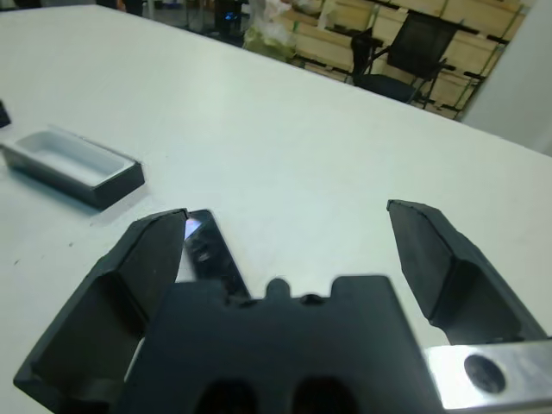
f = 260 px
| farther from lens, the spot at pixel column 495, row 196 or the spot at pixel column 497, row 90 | The spot at pixel column 497, row 90. |
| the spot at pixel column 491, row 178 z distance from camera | 15in. |
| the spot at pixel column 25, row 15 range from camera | 22in. |
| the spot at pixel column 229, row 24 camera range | 115in. |
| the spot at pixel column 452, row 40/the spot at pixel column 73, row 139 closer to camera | The spot at pixel column 73, row 139. |
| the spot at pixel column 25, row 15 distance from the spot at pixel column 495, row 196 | 41in. |
